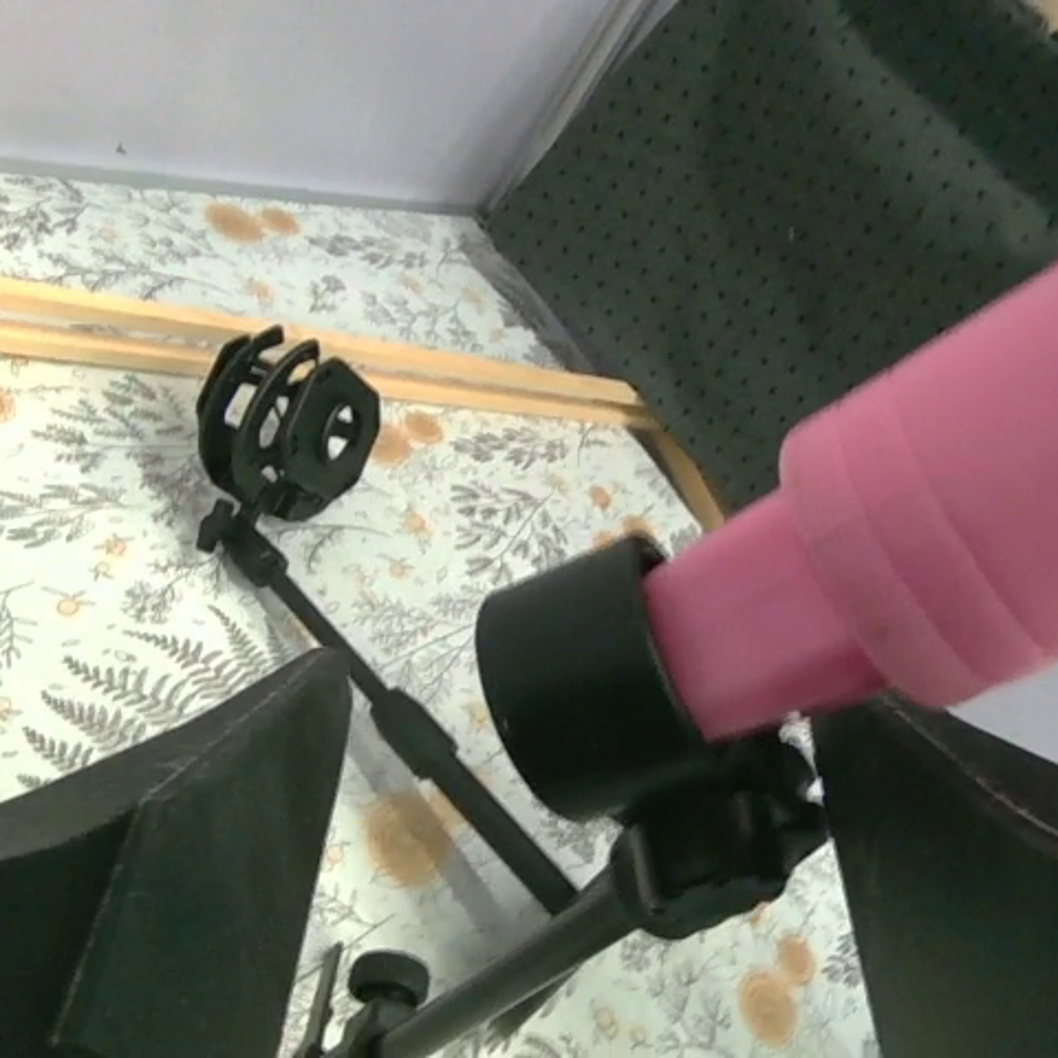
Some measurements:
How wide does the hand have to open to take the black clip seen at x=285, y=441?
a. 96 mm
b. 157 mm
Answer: a
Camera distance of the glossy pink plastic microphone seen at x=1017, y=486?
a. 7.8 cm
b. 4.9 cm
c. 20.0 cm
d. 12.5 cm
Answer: a
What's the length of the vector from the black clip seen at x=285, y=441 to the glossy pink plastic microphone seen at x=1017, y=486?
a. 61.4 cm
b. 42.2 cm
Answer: b
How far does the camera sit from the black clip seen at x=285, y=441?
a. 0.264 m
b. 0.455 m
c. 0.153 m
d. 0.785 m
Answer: b
